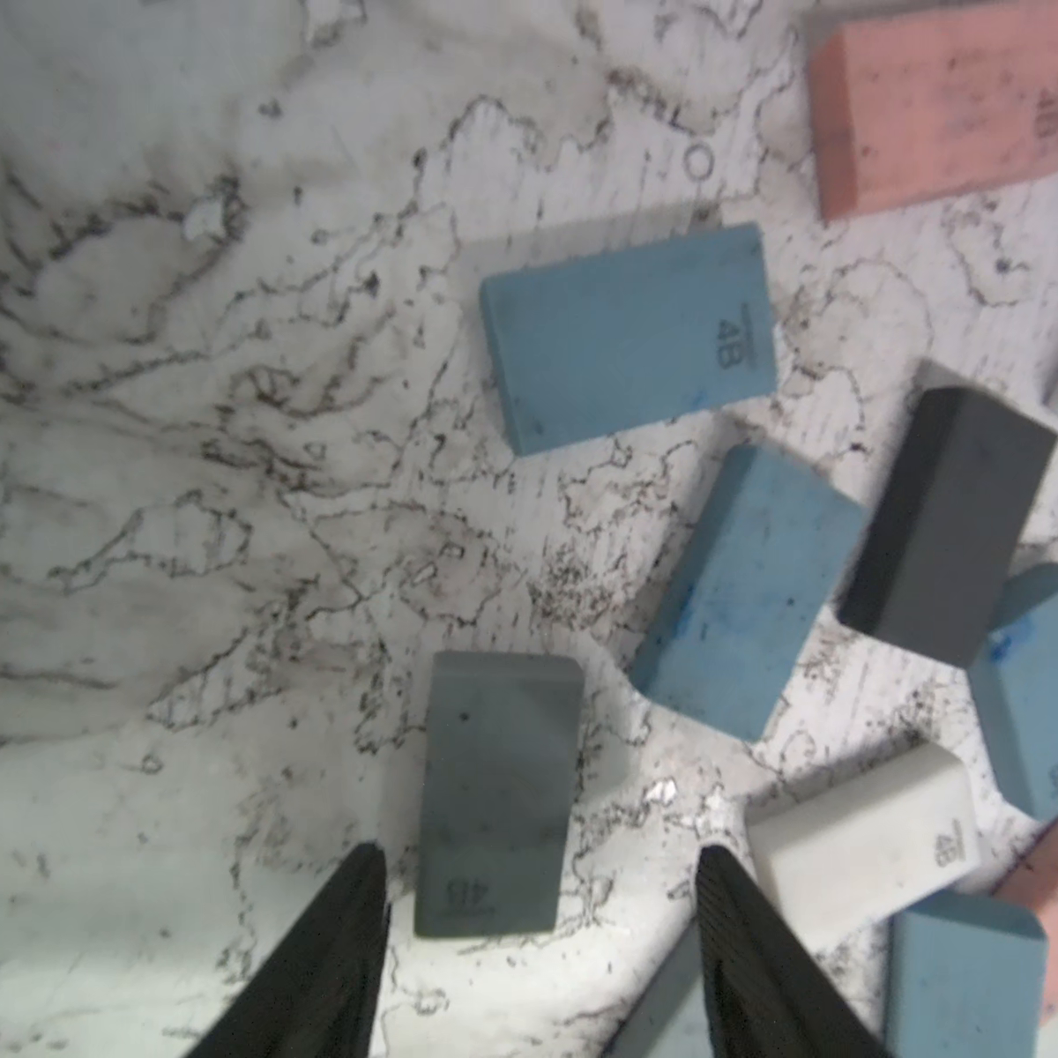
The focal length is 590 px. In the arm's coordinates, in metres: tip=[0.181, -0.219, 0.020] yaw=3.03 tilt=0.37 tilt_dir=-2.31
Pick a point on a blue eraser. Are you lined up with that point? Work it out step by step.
Blue eraser: pixel (628, 337)
Going straight down, the gripper lands at: (527, 862)
Gap right in the image ≈ 0.014 m
Gap up in the image ≈ 0.078 m
Image right, in the arm's axes = (cos(yaw), sin(yaw)) = (cos(3.03), sin(3.03)) = (-0.994, 0.111)
Image up, in the arm's axes = (-sin(yaw), cos(yaw)) = (-0.111, -0.994)
Move = gap right × image right + gap up × image up = 0.014 × (-0.994, 0.111) + 0.078 × (-0.111, -0.994) = (-0.023, -0.076) m
Goal = tip + move = (0.181, -0.219) + (-0.023, -0.076) = (0.158, -0.295) m
Length of the move = √((-0.023)² + (-0.076)²) = 0.079 m
Lined up (within 0.02 m)? 0.079 ≥ 0.02, so no
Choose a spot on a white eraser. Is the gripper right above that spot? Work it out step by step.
White eraser: pixel (857, 844)
Going straight down, the gripper lands at: (527, 862)
Gap right in the image ≈ 0.062 m
Gap up in the image ≈ -0.005 m, after correcting for the viewing angle (in raw pixels, the point is above the landing spot)
Image right, in the arm's axes = (cos(yaw), sin(yaw)) = (cos(3.03), sin(3.03)) = (-0.994, 0.111)
Image up, in the arm's axes = (-sin(yaw), cos(yaw)) = (-0.111, -0.994)
Move = gap right × image right + gap up × image up = 0.062 × (-0.994, 0.111) + (-0.005) × (-0.111, -0.994) = (-0.061, 0.012) m
Goal = tip + move = (0.181, -0.219) + (-0.061, 0.012) = (0.120, -0.207) m
Length of the move = √((-0.061)² + 0.012²) = 0.062 m
Lined up (within 0.02 m)? 0.062 ≥ 0.02, so no
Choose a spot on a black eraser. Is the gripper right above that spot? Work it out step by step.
Black eraser: pixel (949, 522)
Going straight down, the gripper lands at: (527, 862)
Gap right in the image ≈ 0.074 m
Gap up in the image ≈ 0.052 m
Image right, in the arm's axes = (cos(yaw), sin(yaw)) = (cos(3.03), sin(3.03)) = (-0.994, 0.111)
Image up, in the arm's axes = (-sin(yaw), cos(yaw)) = (-0.111, -0.994)
Move = gap right × image right + gap up × image up = 0.074 × (-0.994, 0.111) + 0.052 × (-0.111, -0.994) = (-0.079, -0.043) m
Goal = tip + move = (0.181, -0.219) + (-0.079, -0.043) = (0.102, -0.262) m
Length of the move = √((-0.079)² + (-0.043)²) = 0.090 m
Lined up (within 0.02 m)? 0.090 ≥ 0.02, so no
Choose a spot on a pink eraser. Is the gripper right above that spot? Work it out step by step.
Pink eraser: pixel (941, 108)
Going straight down, the gripper lands at: (527, 862)
Gap right in the image ≈ 0.065 m
Gap up in the image ≈ 0.112 m
Image right, in the arm's axes = (cos(yaw), sin(yaw)) = (cos(3.03), sin(3.03)) = (-0.994, 0.111)
Image up, in the arm's axes = (-sin(yaw), cos(yaw)) = (-0.111, -0.994)
Move = gap right × image right + gap up × image up = 0.065 × (-0.994, 0.111) + 0.112 × (-0.111, -0.994) = (-0.077, -0.104) m
Goal = tip + move = (0.181, -0.219) + (-0.077, -0.104) = (0.104, -0.323) m
Length of the move = √((-0.077)² + (-0.104)²) = 0.129 m
Lined up (within 0.02 m)? 0.129 ≥ 0.02, so no
